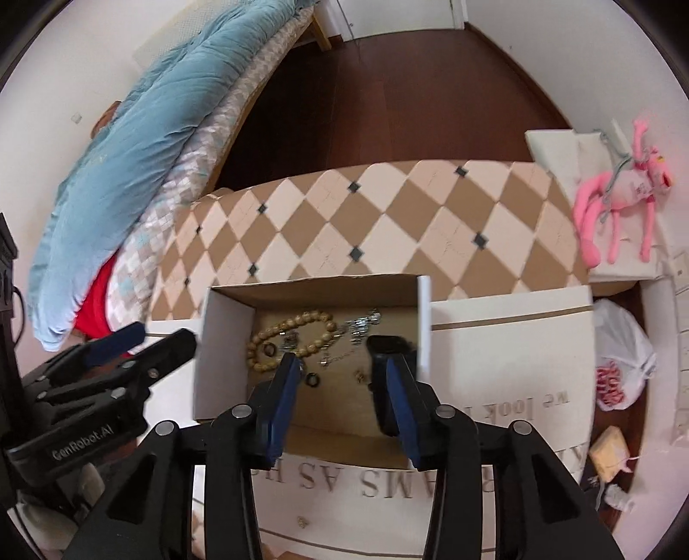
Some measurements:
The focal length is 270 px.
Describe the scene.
An open cardboard box with jewelry and a black object sits on a surface with a diamond-patterned cover, with black gripper jaws in front. A bed with blue bedding is at the left, and a pink plush toy is at the right. The floor beyond is dark reddish brown.

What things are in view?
Open box, beaded bracelet, silver jewelry, black object, black grippers, bed, pink plush toy, plastic bag

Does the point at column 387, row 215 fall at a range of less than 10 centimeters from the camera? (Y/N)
N

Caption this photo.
Black gripper fingers reach toward an open box holding a beaded bracelet and other small items.

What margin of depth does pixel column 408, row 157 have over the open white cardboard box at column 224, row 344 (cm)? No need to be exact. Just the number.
61

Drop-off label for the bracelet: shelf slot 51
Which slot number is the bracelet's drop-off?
Slot 51

